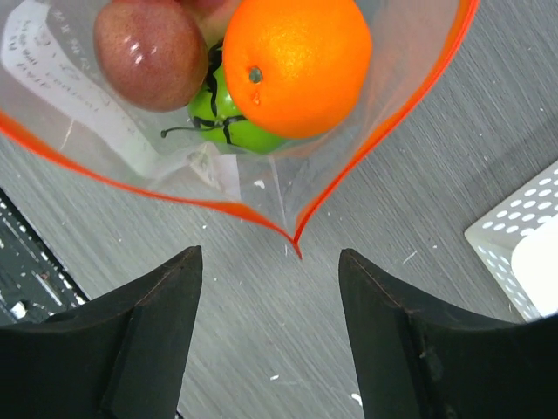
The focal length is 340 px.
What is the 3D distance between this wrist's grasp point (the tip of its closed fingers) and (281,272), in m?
0.17

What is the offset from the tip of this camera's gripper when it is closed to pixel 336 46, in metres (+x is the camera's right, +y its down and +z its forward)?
(0.030, -0.093, 0.004)

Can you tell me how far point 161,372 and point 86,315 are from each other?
32 mm

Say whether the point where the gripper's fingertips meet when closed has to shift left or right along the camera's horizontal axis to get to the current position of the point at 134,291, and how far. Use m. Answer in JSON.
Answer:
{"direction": "left", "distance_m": 0.036}

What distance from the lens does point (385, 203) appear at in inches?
12.15

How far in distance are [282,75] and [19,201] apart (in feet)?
0.92

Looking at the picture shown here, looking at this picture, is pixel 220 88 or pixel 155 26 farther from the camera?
pixel 220 88

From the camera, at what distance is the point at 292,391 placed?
328 millimetres

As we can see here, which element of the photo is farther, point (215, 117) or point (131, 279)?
point (131, 279)

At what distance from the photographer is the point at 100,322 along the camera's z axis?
0.07m

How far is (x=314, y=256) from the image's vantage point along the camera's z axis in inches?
12.34

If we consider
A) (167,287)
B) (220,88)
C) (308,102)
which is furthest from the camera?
(220,88)

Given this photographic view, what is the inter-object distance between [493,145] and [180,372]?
31.7cm

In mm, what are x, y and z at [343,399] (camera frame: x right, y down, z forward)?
(68, 180, 330)

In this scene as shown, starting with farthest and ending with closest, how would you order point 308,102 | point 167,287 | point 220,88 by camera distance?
point 220,88
point 308,102
point 167,287

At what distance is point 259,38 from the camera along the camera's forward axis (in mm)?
154

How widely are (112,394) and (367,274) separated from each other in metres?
0.08

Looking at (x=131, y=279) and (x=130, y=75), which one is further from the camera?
(x=131, y=279)

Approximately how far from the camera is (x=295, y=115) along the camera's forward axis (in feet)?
0.55

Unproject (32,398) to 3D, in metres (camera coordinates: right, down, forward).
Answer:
(-0.036, 0.028, 0.051)

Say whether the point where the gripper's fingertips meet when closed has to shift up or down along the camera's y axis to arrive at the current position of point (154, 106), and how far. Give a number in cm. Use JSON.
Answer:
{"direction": "up", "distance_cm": 7.5}

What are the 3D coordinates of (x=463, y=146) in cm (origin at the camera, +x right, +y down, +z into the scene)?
(16.9, -6.0, 30.4)

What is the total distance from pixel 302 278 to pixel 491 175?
0.20 m

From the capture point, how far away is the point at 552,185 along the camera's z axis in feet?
0.89

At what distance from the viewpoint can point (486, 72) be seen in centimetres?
29.7

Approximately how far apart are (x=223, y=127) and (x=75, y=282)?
218 mm

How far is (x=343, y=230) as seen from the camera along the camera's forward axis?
311 millimetres
